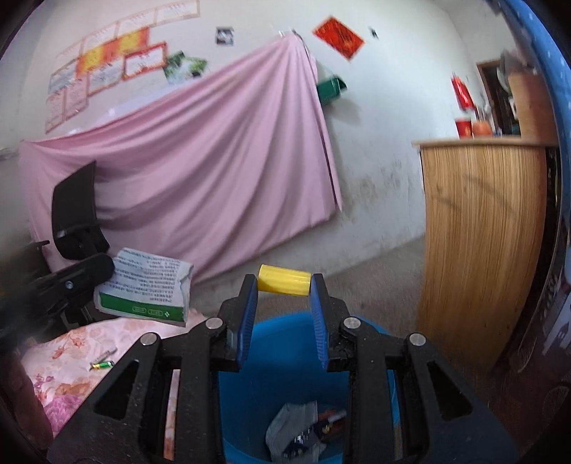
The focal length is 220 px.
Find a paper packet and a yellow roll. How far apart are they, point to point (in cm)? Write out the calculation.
Paper packet: pixel (146, 286), depth ≈ 11.3 cm
Yellow roll: pixel (284, 284), depth ≈ 12.0 cm
Offset in the image plane ≈ 8.5 cm
Depth offset = 12.0 - 11.3 = 0.7 cm
Distance = √(offset in the image plane² + depth offset²) = √(8.5² + 0.7²) = 8.5 cm
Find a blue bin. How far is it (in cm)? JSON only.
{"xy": [282, 321], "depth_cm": 32.5}
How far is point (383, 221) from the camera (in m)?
1.32
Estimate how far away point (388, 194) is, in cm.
129.8
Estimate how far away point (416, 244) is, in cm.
135.9
